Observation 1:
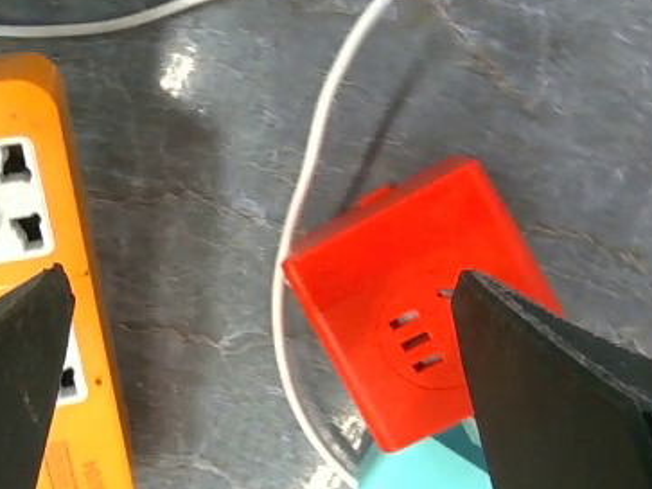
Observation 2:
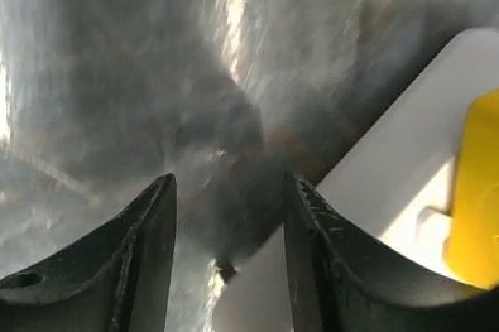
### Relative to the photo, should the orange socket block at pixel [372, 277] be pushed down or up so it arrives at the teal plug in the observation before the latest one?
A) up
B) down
B

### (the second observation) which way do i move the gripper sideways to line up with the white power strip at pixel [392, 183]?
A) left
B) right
B

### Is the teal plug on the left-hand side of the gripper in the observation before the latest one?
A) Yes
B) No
B

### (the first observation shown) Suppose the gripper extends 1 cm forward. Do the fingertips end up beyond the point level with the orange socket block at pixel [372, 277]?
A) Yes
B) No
B

